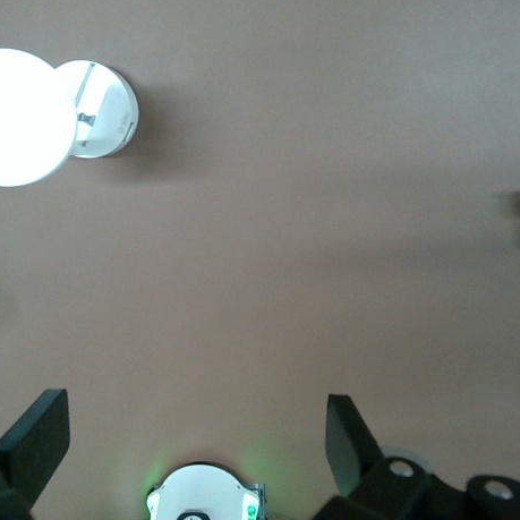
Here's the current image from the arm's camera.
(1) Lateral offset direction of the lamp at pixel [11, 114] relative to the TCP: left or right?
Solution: Left.
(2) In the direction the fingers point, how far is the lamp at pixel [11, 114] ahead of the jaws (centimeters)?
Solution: 22.0 centimeters.
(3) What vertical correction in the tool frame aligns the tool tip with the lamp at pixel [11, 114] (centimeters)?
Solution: Up: 16.1 centimeters.
